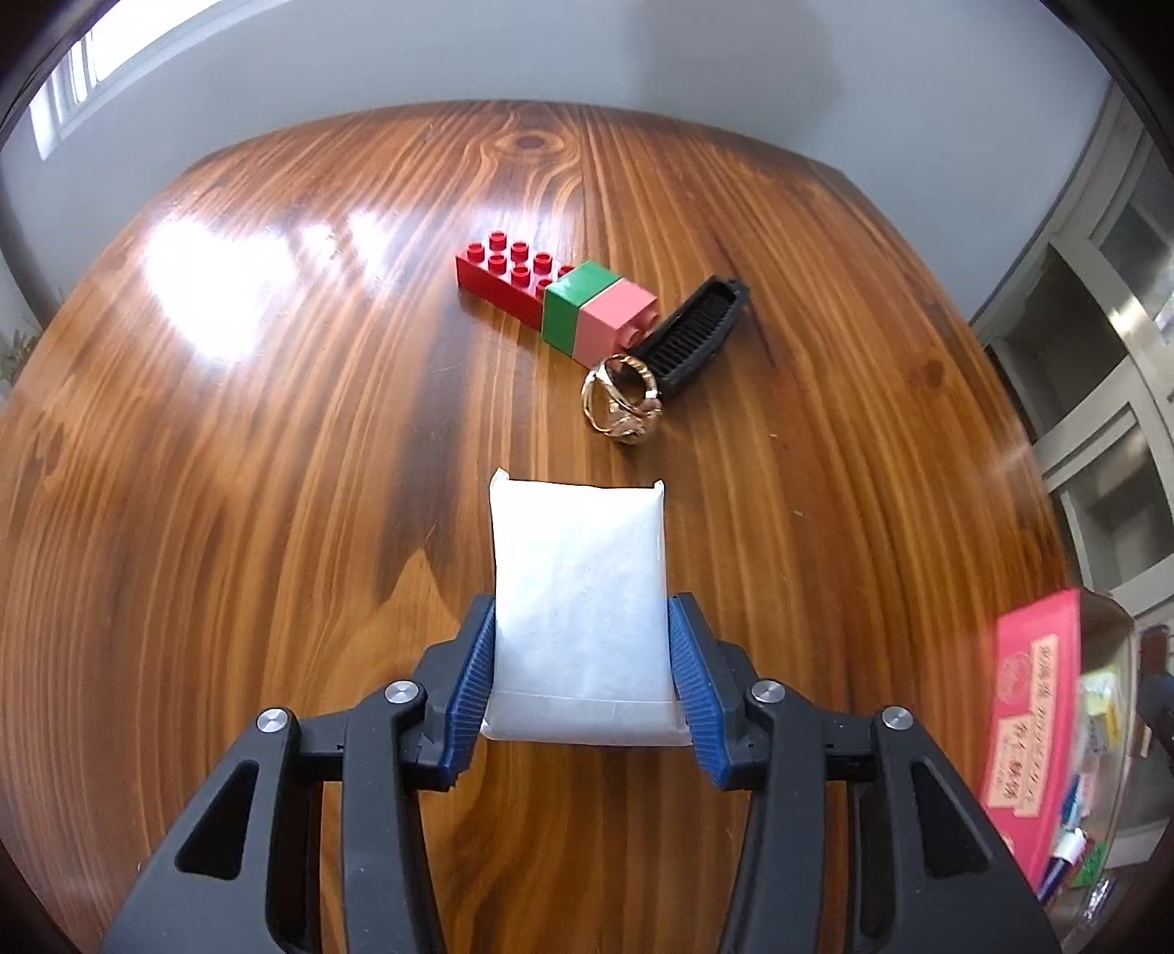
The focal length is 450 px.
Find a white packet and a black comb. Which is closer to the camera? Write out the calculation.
White packet: at (580, 654), depth ≈ 11.0 cm
Black comb: at (690, 336), depth ≈ 20.0 cm
Depths: 11.0 < 20.0
Answer: white packet
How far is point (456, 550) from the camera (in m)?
0.15
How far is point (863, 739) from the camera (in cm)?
6.2
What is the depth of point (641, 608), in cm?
11.5
